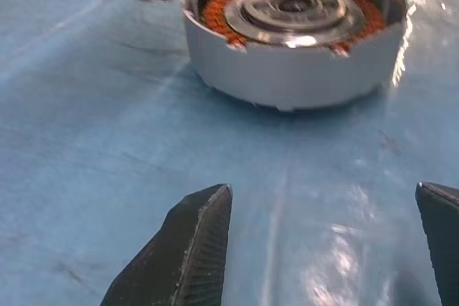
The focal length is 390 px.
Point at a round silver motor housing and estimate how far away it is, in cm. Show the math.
Pixel: (283, 77)
Edge pixels: (186, 31), (400, 43)
Span in the image = √((400 - 186)² + (43 - 31)²) = 214 px
Real span ≈ 8.2 cm
Distance = focal length × real span / span in the image = 390 × 8.2 / 214 = 14.9 cm
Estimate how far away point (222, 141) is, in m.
0.14
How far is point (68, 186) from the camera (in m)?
0.13
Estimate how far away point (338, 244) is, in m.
0.12
